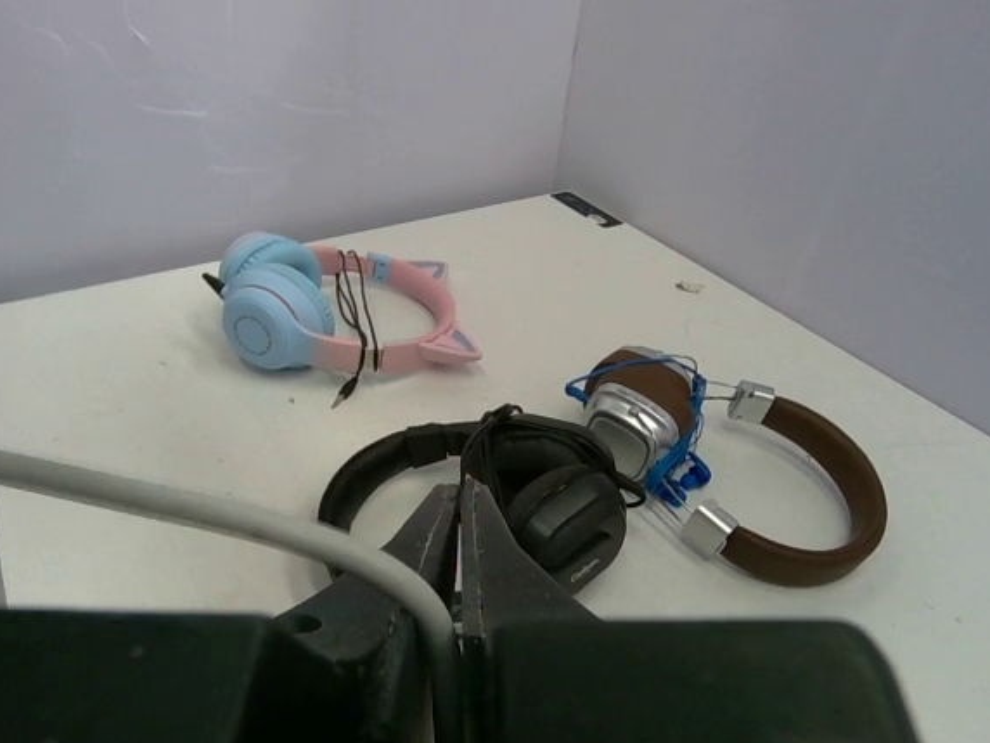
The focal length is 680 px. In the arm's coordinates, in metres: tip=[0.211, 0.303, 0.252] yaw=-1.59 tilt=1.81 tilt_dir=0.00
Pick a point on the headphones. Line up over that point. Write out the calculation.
Headphones: at (551, 477)
Spot straight below the gripper: below the image
Gap right in the image ≈ 0.053 m
Gap up in the image ≈ 0.179 m
Image right, in the arm's axes = (cos(yaw), sin(yaw)) = (cos(-1.59), sin(-1.59)) = (-0.019, -1.000)
Image up, in the arm's axes = (-sin(yaw), cos(yaw)) = (1.000, -0.019)
Move = gap right × image right + gap up × image up = 0.053 × (-0.019, -1.000) + 0.179 × (1.000, -0.019) = (0.178, -0.056) m
New position = tip + move = (0.211, 0.303) + (0.178, -0.056) = (0.389, 0.247) m
Length of the move = √(0.178² + (-0.056)²) = 0.187 m
Lined up to begin with (within 0.02 m)? 0.187 ≥ 0.02, so no
